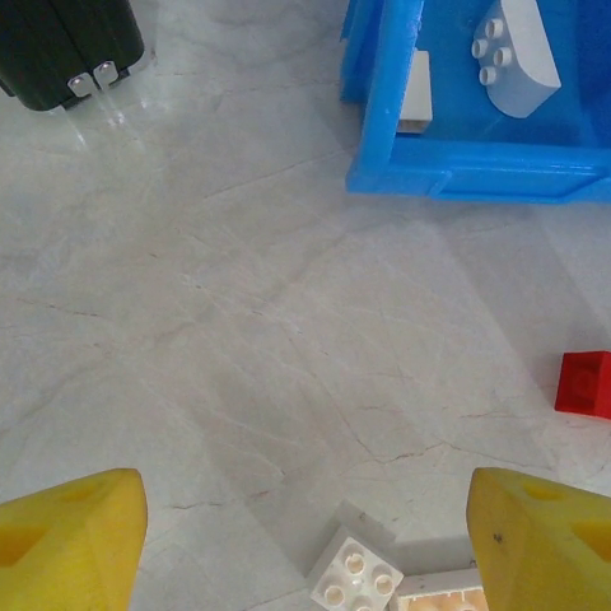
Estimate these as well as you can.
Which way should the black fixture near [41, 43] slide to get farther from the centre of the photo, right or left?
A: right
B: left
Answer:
B
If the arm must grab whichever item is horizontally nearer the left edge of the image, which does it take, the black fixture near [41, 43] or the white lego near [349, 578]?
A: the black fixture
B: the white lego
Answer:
A
